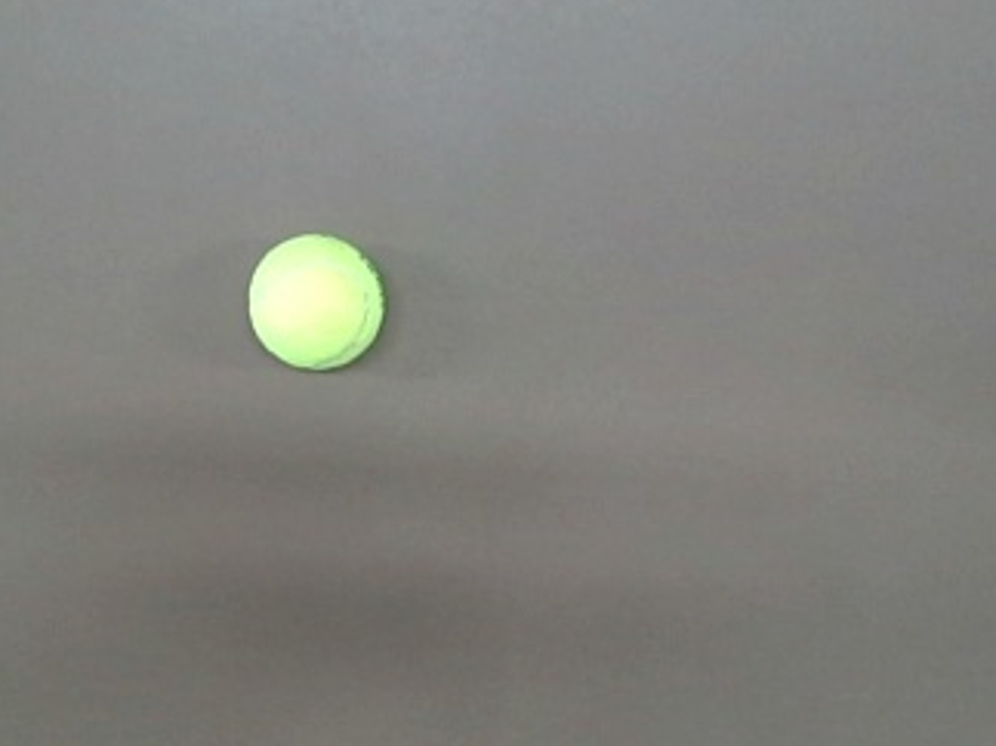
### Hey, how wide's the yellow-green tennis ball?
I'd say 2.5 inches.

### Can you tell how far the yellow-green tennis ball is from the camera?
Maybe 22.1 inches.

